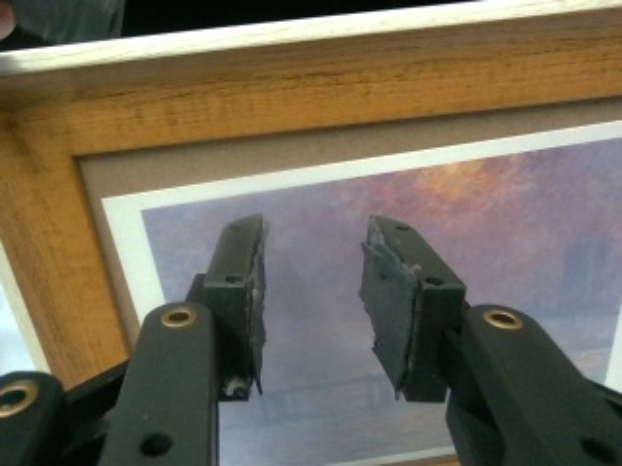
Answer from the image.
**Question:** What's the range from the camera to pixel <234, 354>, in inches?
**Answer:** Somewhere near 2.9 in.

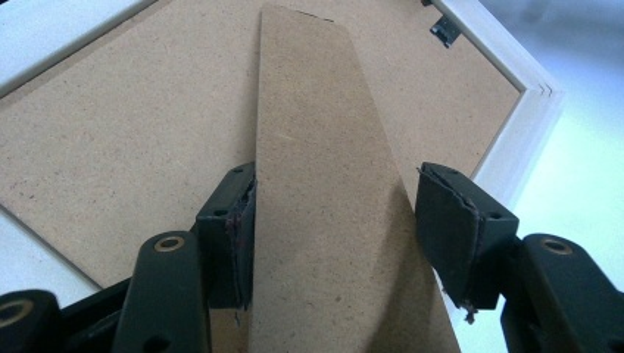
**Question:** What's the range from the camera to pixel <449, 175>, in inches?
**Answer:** Somewhere near 3.5 in.

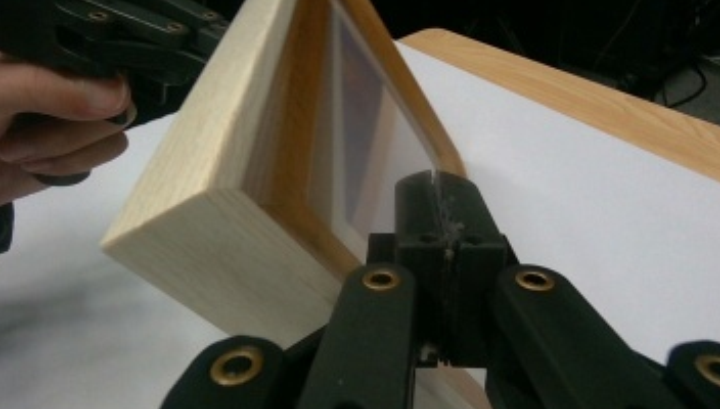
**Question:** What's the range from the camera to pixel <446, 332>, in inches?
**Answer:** Somewhere near 3.3 in.

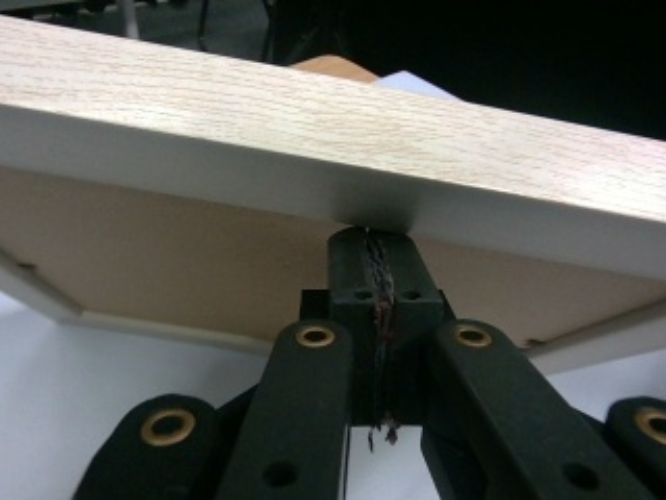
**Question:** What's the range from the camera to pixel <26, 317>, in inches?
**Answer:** Somewhere near 9.7 in.

